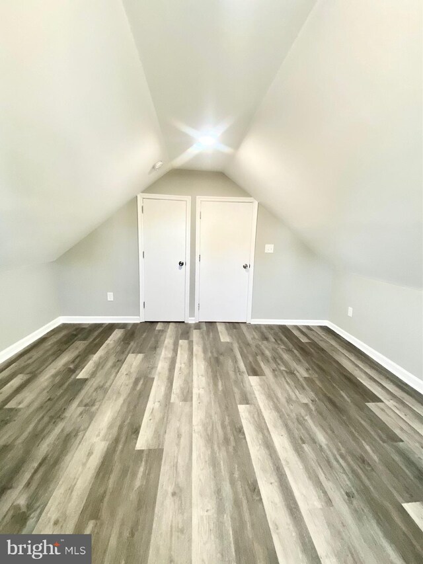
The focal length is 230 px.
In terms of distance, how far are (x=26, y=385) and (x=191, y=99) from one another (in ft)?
8.71

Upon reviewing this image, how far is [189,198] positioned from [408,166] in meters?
2.60

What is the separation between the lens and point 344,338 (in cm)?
316

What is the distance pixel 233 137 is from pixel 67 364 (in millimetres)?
2782

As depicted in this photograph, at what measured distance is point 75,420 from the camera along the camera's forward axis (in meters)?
1.62

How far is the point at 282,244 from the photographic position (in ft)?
11.2

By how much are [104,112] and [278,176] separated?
5.02 feet

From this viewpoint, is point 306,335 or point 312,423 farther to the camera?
point 306,335

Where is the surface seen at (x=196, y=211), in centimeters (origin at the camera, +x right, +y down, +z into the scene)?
(-22, -103, 330)

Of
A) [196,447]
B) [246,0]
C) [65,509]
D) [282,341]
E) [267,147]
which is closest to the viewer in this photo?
[246,0]

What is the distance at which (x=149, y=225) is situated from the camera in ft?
10.8

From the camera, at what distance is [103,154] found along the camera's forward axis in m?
1.64

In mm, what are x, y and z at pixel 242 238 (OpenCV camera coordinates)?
(464, -659, 3416)

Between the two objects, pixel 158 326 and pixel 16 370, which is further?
pixel 158 326

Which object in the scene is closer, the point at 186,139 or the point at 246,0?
the point at 246,0

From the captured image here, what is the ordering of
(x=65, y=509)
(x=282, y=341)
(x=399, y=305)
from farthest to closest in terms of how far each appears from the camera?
1. (x=282, y=341)
2. (x=399, y=305)
3. (x=65, y=509)

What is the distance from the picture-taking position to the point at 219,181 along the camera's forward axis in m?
3.29

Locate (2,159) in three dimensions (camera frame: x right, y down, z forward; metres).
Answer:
(-1.01, -0.59, 1.09)

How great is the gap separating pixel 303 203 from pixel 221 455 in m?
2.19

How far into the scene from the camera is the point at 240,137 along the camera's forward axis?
6.98ft

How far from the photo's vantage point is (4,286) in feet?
7.85

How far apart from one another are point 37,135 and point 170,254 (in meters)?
2.31

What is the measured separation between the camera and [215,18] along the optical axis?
0.97 m
